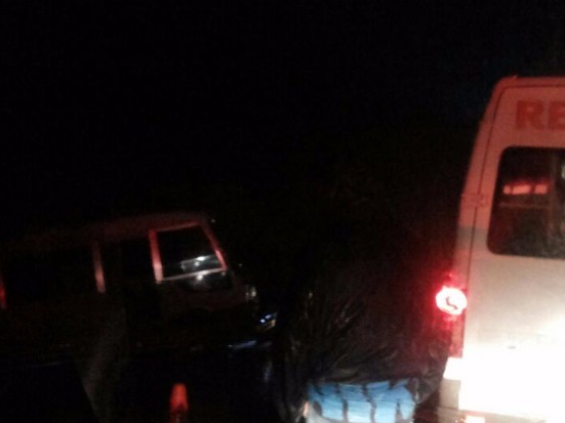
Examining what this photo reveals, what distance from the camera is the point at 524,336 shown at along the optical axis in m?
5.44

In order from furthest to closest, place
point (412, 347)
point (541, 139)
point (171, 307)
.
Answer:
point (171, 307) > point (541, 139) > point (412, 347)

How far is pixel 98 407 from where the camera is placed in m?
7.57

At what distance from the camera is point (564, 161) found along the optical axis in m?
5.45

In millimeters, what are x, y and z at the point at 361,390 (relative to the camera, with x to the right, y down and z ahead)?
(302, 685, 3863)

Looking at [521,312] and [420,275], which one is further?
[521,312]

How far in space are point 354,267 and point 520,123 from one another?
2.17 m

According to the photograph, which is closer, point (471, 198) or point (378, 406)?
point (378, 406)

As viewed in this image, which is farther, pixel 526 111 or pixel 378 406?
pixel 526 111

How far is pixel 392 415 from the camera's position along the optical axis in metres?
3.95

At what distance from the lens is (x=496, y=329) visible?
549cm

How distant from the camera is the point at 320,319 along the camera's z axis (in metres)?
3.70

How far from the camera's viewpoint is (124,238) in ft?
46.4

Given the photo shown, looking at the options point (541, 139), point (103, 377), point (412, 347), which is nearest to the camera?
point (412, 347)

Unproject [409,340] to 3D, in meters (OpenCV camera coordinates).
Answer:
(0.48, 0.49, 3.80)

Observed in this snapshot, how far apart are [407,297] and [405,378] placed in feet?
1.06

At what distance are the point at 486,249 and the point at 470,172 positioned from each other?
437 millimetres

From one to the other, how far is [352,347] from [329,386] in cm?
22

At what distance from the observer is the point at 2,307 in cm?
1301

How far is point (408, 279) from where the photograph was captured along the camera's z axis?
3.78 m

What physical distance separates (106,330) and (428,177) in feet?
46.7

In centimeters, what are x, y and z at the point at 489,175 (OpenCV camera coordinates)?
(114, -20, 552)

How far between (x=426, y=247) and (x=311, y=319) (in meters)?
0.61
